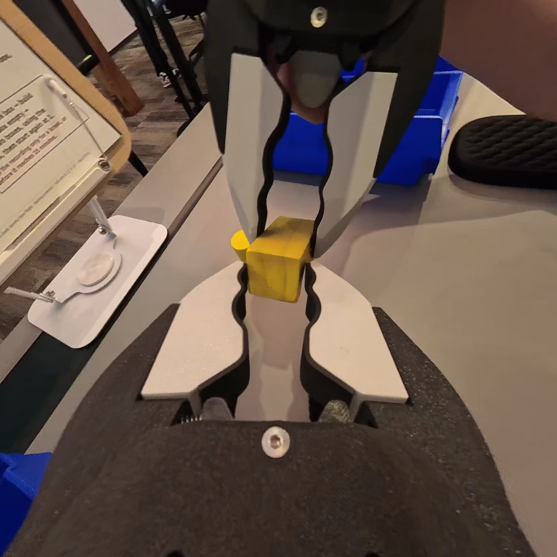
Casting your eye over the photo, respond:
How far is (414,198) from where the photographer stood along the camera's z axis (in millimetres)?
327

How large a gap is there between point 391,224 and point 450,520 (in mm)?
322

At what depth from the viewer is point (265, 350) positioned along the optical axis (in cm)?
27.3

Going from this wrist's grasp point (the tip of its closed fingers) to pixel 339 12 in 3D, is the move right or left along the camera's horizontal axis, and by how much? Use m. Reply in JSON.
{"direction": "right", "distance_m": 0.024}

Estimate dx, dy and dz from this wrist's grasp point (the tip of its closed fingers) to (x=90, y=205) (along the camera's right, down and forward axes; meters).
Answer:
(-0.276, -0.099, 0.200)

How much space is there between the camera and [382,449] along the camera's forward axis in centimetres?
4.9

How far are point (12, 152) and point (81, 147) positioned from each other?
59 mm

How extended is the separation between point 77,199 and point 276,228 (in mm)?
253

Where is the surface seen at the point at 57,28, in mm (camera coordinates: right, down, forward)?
(-559, -631, 590)

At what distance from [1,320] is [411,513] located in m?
2.275

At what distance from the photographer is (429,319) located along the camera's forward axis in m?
0.250

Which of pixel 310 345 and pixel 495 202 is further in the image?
pixel 495 202

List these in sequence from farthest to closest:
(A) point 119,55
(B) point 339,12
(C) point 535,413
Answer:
(A) point 119,55, (C) point 535,413, (B) point 339,12

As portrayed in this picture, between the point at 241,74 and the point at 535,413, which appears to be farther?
the point at 535,413

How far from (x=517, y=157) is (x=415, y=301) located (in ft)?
0.772

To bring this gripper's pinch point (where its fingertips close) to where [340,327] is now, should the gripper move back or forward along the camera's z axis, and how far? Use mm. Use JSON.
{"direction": "back", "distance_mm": 60}

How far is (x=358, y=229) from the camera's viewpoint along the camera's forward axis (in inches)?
12.74

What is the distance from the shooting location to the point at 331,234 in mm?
135

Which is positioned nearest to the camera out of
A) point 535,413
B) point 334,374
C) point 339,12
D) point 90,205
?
point 334,374

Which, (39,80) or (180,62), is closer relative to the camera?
(39,80)

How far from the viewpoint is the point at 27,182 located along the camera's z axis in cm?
24.0

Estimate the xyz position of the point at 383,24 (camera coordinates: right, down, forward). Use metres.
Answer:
(0.040, -0.097, 0.089)

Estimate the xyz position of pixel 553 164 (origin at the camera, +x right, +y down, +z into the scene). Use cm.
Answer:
(33.0, -13.7, 28.1)

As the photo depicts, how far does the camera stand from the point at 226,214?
0.395 m

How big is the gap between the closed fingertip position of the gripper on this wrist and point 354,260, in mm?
187

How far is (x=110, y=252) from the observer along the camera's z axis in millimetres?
403

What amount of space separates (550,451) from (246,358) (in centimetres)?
27.6
